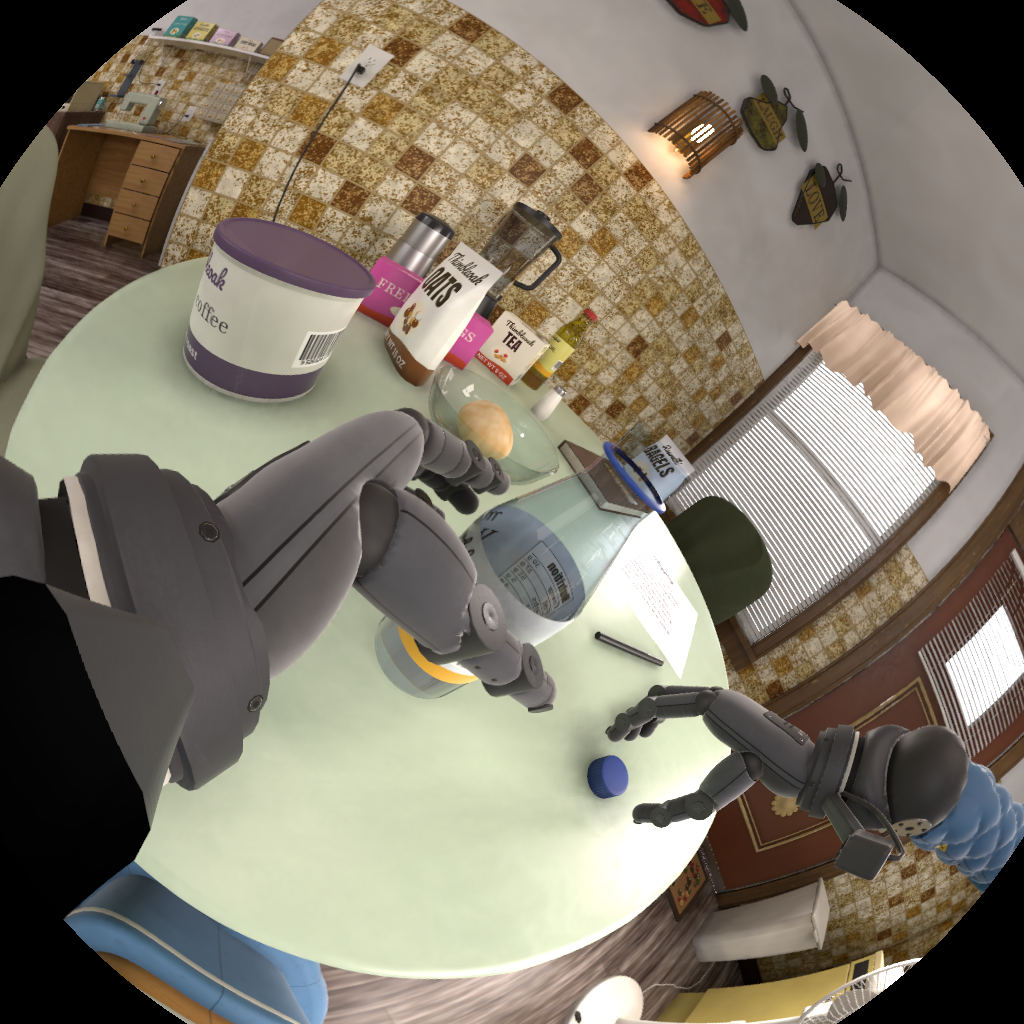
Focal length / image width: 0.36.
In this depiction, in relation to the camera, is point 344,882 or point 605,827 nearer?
point 344,882

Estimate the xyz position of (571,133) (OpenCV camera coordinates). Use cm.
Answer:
(16.0, -101.7, 59.3)

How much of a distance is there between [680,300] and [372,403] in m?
1.248

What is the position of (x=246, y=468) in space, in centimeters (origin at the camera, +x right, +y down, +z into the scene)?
(-19.6, -3.2, 22.0)

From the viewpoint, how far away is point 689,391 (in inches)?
58.12

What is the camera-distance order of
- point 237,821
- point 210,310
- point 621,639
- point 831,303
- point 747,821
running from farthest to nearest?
point 831,303 > point 747,821 > point 621,639 > point 210,310 > point 237,821

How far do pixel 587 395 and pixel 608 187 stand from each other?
2.585 feet

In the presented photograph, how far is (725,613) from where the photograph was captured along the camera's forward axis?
3.791 ft

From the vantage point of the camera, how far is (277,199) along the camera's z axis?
1.766 feet

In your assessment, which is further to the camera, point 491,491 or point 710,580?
point 710,580

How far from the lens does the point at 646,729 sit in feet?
0.877

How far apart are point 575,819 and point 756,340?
1.878 m

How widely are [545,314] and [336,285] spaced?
0.978 meters

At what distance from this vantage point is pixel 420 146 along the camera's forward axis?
0.558m

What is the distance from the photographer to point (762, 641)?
1.301 m

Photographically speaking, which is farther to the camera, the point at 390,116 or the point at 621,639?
the point at 390,116

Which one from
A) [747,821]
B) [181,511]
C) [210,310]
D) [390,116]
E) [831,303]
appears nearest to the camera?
[181,511]

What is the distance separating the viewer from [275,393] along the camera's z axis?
26.8cm

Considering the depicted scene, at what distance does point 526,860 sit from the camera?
160 mm

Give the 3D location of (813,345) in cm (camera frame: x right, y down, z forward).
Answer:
(151.6, -83.7, 125.9)

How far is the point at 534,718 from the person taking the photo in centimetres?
25.5

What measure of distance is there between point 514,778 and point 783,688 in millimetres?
1654

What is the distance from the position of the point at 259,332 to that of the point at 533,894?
444mm
